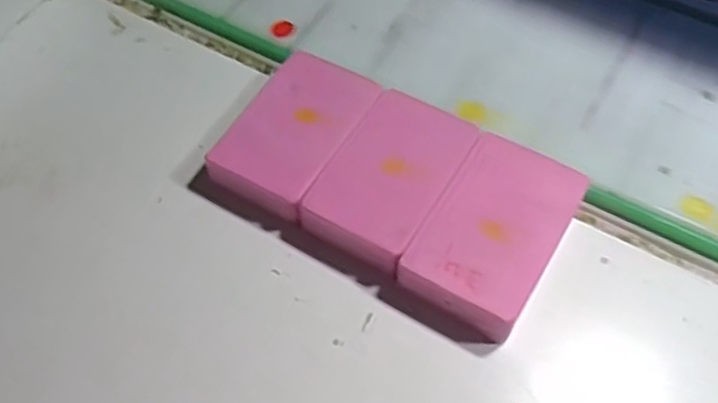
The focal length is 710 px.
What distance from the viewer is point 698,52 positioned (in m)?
0.313

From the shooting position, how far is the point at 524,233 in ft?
0.823

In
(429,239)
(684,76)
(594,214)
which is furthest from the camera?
(684,76)

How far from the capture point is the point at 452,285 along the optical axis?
0.242m

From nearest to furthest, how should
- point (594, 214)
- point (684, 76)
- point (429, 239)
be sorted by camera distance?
1. point (429, 239)
2. point (594, 214)
3. point (684, 76)

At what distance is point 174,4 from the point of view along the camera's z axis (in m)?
0.338

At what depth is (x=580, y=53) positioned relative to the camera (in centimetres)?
31.4

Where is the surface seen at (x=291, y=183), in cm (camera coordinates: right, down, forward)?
(-2.5, -0.7, 26.4)

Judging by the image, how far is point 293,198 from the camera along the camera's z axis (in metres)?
0.261

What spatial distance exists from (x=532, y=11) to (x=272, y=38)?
121mm

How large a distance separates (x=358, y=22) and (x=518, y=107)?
86 millimetres

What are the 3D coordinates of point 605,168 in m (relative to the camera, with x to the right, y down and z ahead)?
(0.098, -0.013, 0.280)

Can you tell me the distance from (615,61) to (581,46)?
0.016 meters

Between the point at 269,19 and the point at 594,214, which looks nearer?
the point at 594,214

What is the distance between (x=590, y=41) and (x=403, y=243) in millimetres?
142

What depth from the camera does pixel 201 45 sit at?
13.07 inches

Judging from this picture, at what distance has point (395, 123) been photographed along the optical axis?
0.916 ft

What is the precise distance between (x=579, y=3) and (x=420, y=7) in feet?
0.245

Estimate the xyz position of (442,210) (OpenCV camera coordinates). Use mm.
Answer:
(30, 3, 255)

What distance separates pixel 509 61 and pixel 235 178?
0.132 metres

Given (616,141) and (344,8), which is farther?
(344,8)

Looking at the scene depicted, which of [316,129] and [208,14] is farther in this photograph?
[208,14]

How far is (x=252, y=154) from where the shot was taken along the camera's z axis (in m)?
0.271
